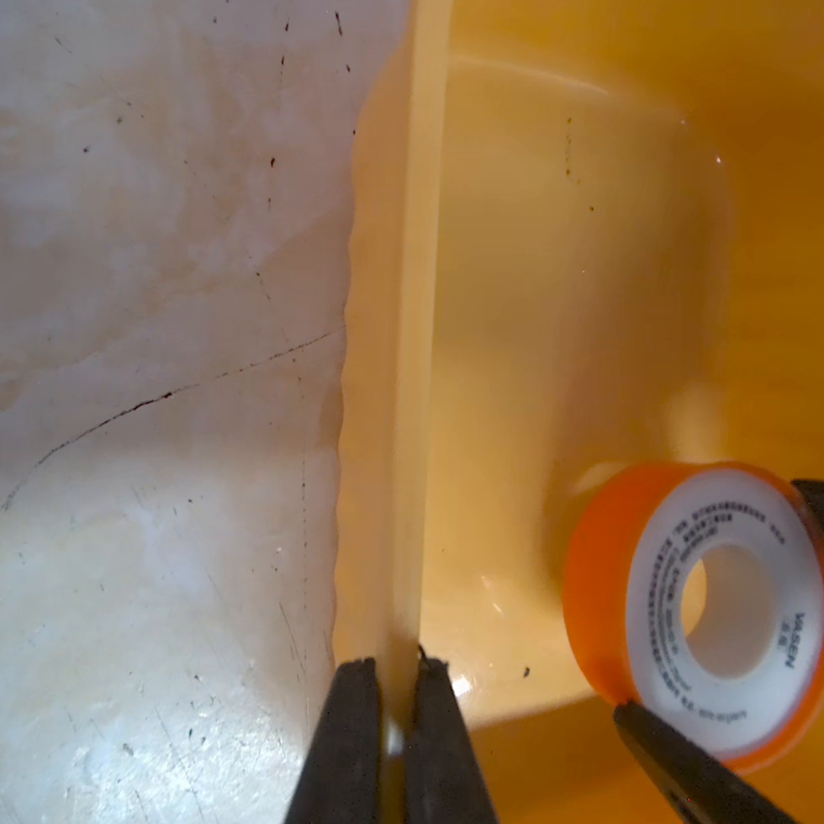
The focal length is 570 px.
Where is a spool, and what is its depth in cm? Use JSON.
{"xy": [715, 542], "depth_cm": 15.1}
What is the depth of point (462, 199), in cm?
16.3
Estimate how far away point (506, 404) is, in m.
0.170
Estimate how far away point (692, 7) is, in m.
0.151
